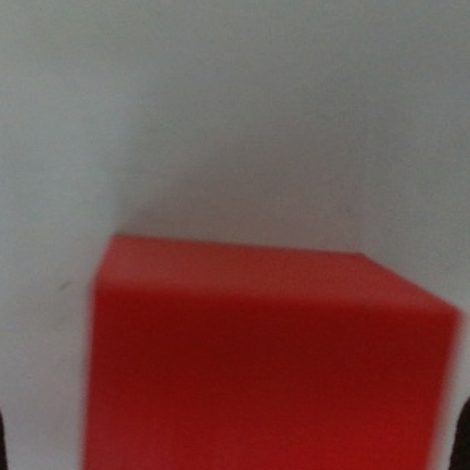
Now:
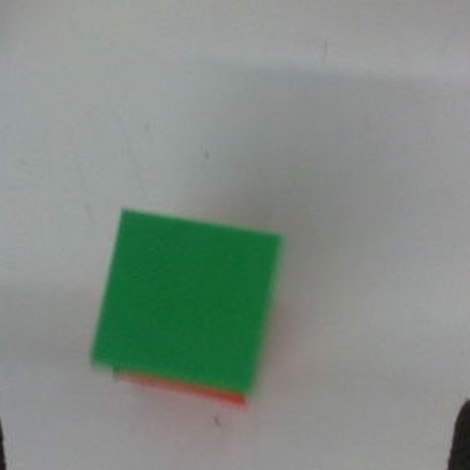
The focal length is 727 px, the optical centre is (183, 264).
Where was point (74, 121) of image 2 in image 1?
out of view
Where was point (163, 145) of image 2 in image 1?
out of view
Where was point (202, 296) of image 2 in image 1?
out of view
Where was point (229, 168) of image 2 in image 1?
[267, 2]
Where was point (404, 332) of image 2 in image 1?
out of view
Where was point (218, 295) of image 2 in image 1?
out of view
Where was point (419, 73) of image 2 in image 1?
out of view
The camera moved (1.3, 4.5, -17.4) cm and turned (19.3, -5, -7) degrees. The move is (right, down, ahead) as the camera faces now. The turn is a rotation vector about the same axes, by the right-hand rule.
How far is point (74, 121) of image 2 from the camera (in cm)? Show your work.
Same point in image 1: out of view, so can't triangulate
Estimated depth: about 33.2 cm
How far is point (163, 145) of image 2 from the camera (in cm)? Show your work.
Same point in image 1: out of view, so can't triangulate
Estimated depth: about 32.9 cm
